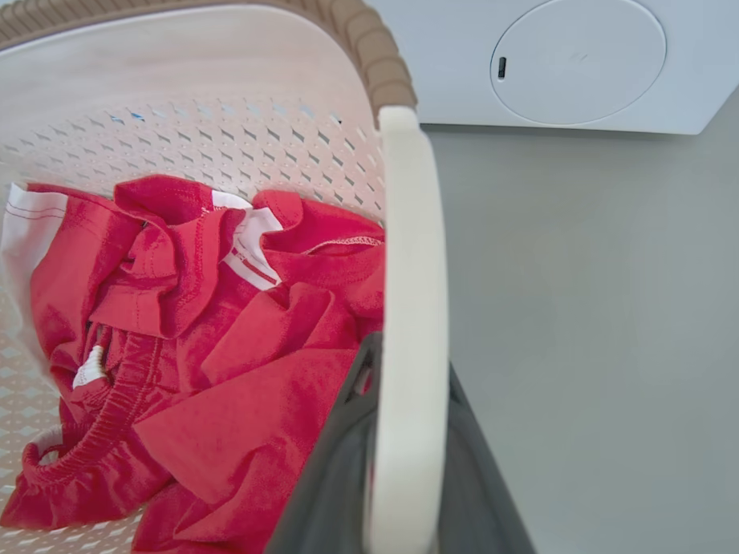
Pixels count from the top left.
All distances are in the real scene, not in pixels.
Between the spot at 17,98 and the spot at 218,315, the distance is 117 mm.
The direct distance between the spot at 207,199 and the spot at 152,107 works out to 50 mm.
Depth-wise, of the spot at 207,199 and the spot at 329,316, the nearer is the spot at 329,316.
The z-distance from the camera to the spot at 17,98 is 162 mm.
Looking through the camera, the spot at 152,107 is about 167 mm away.
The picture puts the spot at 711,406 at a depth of 156 mm.
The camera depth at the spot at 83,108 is 169 mm.
